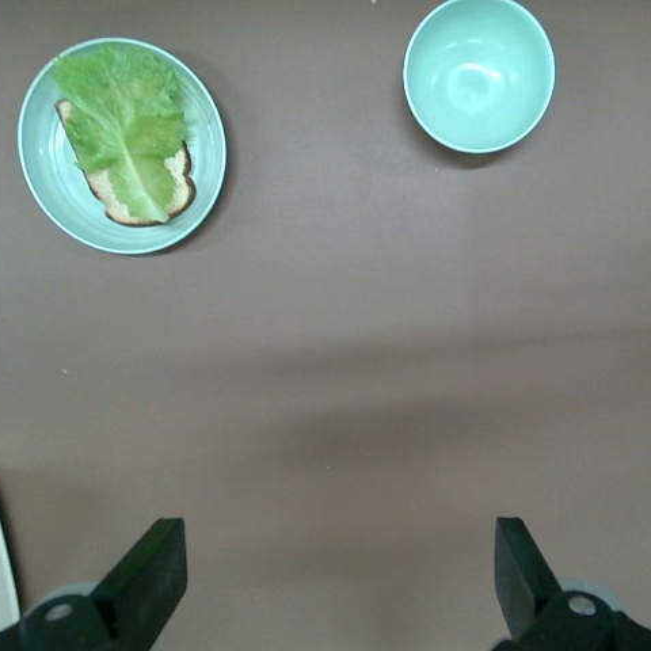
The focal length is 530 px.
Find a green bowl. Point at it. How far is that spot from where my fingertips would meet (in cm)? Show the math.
Where the fingertips would meet: at (341, 530), depth ≈ 16.4 cm
Green bowl: at (480, 57), depth ≈ 49.8 cm
Ahead = object depth − fingertip depth = 49.8 − 16.4 = 33.4 cm
Right of the fingertips ≈ 11.2 cm
Down from the fingertips ≈ -32.3 cm
Total distance = √(ahead² + right² + down²) = √(33.4² + 11.2² + (-32.3)²) = 47.8 cm
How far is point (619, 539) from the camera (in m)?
0.587
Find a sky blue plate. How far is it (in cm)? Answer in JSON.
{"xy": [58, 183], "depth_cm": 51.6}
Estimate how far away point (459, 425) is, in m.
0.567
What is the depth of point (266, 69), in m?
0.512
